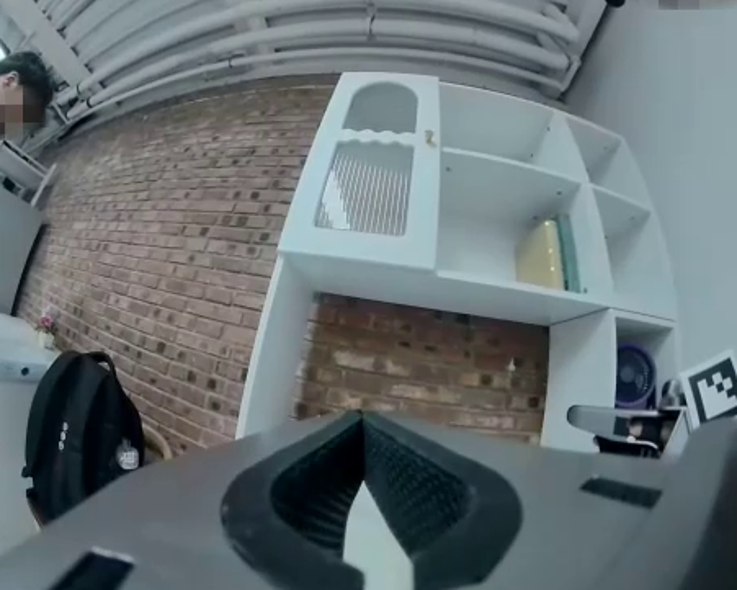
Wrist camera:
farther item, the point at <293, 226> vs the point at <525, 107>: The point at <525, 107>.
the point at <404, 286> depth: 21.2 inches.
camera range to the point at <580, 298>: 16.6 inches.
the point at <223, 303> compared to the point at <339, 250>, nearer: The point at <339, 250>.
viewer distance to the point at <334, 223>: 19.0 inches.
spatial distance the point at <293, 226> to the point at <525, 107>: 32.2 inches.
